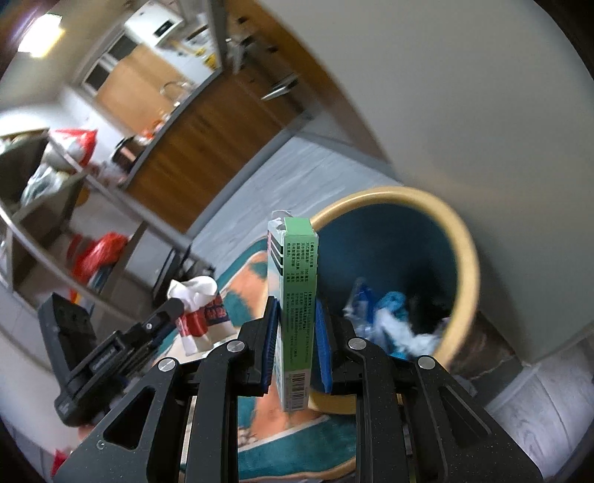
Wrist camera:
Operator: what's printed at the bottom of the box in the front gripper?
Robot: There's a black-and-white barcode near its bottom end.
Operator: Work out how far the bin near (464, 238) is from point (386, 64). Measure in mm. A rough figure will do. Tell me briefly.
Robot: Looks like 153 millimeters.
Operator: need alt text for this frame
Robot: A black two-finger gripper holds a slim box near an open waste bin in a kitchen.
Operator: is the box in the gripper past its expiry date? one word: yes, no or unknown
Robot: unknown
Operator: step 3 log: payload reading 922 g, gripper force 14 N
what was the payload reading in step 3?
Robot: 922 g
